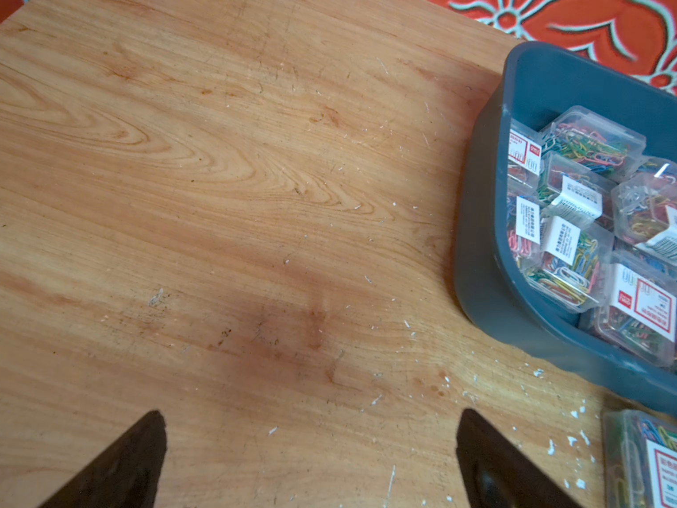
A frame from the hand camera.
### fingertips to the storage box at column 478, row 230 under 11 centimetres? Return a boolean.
false

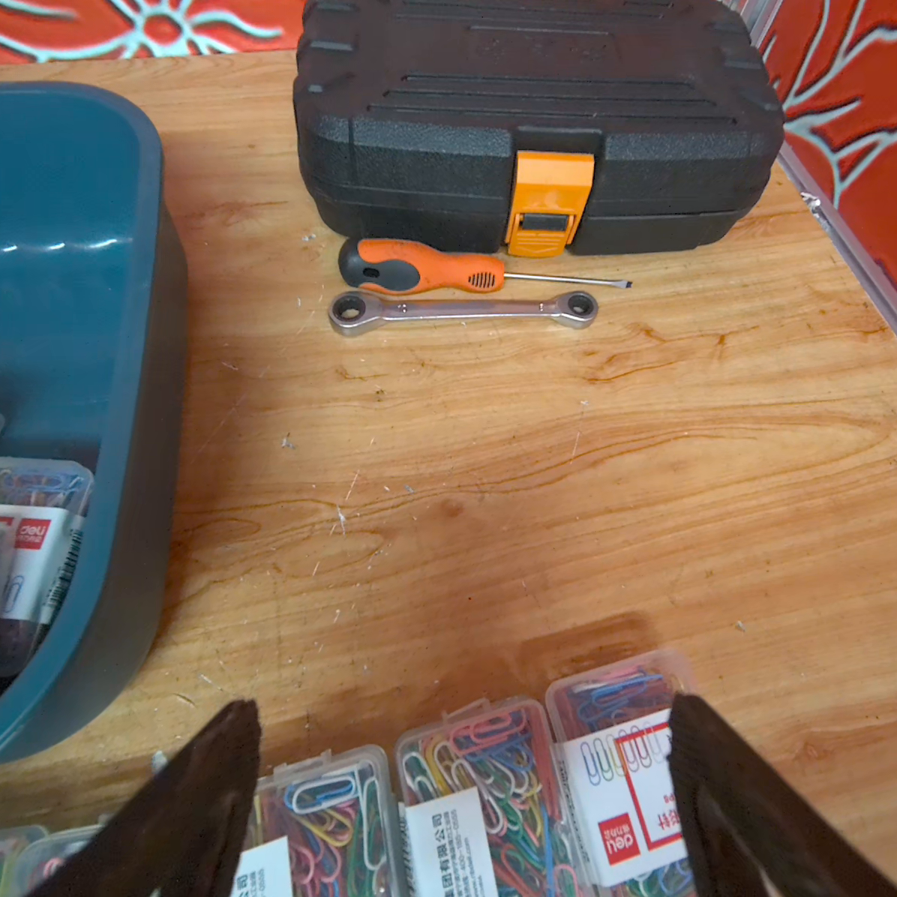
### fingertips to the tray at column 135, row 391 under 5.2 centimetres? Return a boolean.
false

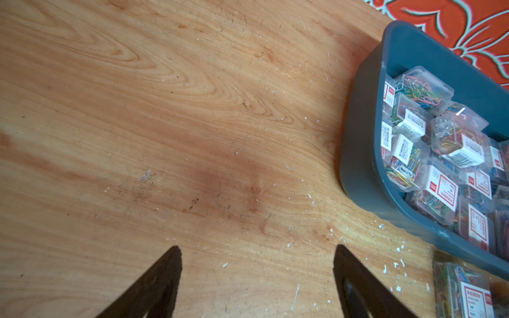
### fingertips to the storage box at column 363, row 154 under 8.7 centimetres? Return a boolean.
false

